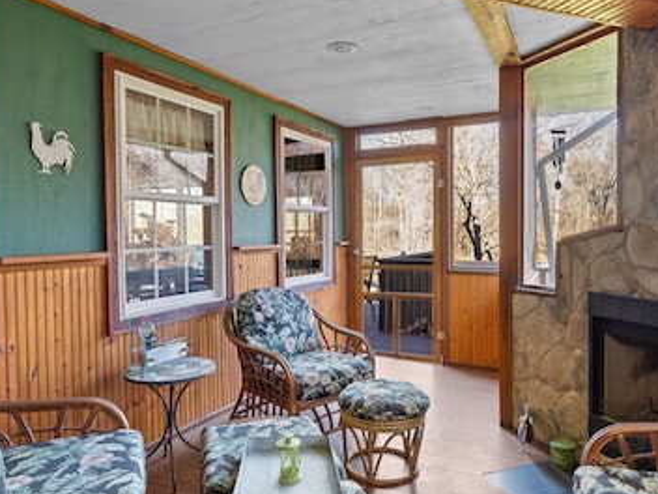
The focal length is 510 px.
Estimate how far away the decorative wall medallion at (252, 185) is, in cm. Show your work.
Endpoints: (254, 164), (254, 207)
Real size ≈ 35.9 cm
Size in the image = 207 − 164 = 43 px
Distance from the camera = focal length × real size ÷ size in the image = 510 × 35.9 ÷ 43 = 425.8 cm
